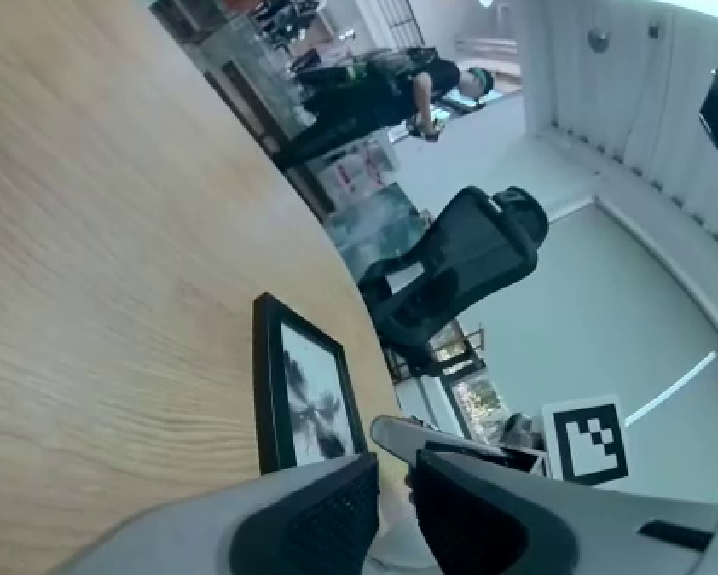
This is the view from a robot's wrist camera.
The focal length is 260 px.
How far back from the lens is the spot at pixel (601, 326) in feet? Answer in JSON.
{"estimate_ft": 4.9}

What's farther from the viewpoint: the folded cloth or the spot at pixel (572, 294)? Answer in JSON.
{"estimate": null}

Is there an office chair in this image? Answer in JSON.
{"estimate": true}

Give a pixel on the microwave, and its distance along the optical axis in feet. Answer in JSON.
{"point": null, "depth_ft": null}

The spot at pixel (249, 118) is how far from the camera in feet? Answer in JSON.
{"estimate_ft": 5.6}

